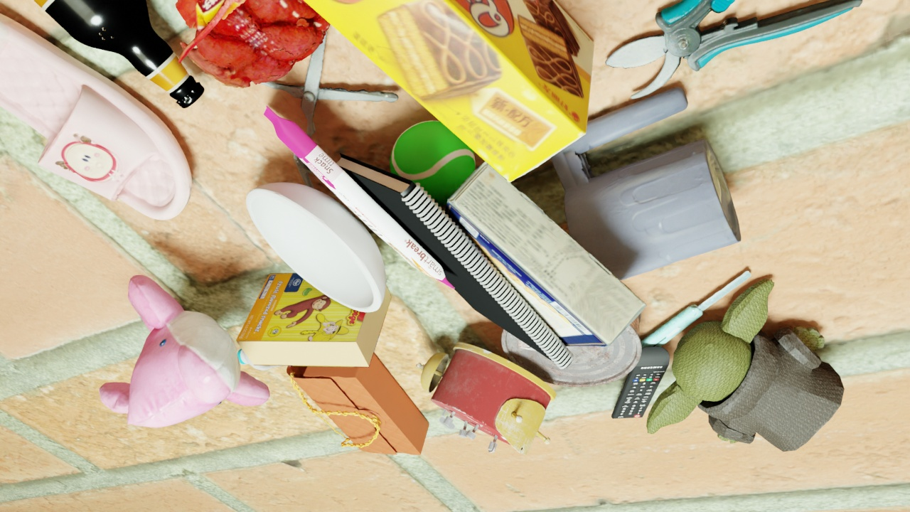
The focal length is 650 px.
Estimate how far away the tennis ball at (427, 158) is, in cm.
49.8
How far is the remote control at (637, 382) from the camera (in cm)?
68.5
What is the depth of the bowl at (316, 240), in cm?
57.9
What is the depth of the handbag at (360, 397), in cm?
80.5
